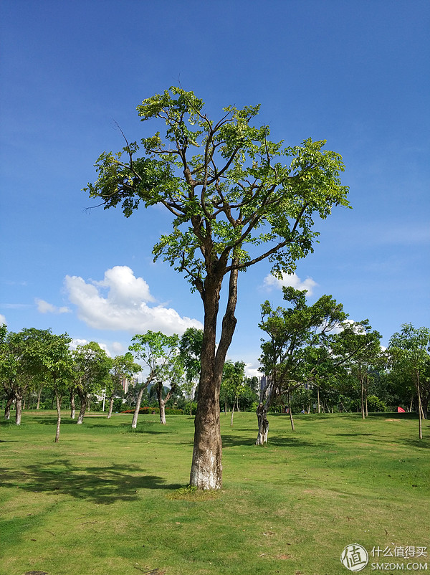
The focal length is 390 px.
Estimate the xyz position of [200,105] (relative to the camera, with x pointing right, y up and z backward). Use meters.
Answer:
(-0.52, 6.43, -13.66)

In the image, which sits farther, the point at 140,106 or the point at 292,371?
the point at 292,371

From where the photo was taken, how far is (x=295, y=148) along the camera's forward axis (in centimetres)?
1254

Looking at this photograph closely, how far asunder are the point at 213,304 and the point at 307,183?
5.37m

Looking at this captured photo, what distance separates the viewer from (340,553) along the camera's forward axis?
26.8ft

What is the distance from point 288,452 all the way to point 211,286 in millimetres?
18584

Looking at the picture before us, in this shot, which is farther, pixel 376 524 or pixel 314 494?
pixel 314 494

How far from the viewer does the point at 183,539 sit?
28.9ft

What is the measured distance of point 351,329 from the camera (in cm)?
3831

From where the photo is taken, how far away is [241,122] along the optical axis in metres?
13.2

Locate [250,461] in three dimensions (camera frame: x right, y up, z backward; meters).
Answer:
(2.13, -10.41, -23.23)

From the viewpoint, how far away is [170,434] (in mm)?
40219

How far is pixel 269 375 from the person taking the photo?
3316 centimetres

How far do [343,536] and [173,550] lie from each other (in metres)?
4.03

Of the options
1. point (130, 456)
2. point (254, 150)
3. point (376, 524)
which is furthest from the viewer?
point (130, 456)

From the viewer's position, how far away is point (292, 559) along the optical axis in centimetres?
779

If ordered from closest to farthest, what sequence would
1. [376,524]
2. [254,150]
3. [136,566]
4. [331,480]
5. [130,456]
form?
[136,566], [376,524], [254,150], [331,480], [130,456]

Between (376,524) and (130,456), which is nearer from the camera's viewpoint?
(376,524)

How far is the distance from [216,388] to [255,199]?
21.9 ft

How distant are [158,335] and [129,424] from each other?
13066mm

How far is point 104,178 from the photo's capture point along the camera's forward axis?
14375mm

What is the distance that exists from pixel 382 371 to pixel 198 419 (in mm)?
29056

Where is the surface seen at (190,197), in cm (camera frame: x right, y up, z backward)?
(-86, 323, -1392)
